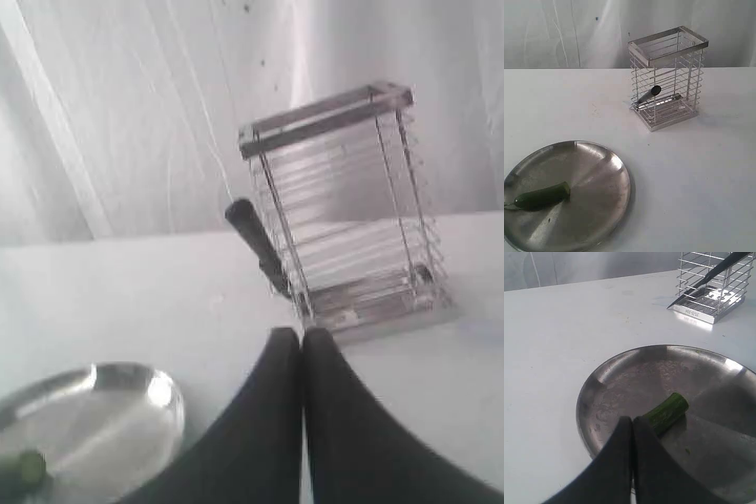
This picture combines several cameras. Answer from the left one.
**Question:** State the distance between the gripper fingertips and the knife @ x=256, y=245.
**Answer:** ~360 millimeters.

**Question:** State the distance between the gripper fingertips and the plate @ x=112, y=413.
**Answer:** ~418 millimeters.

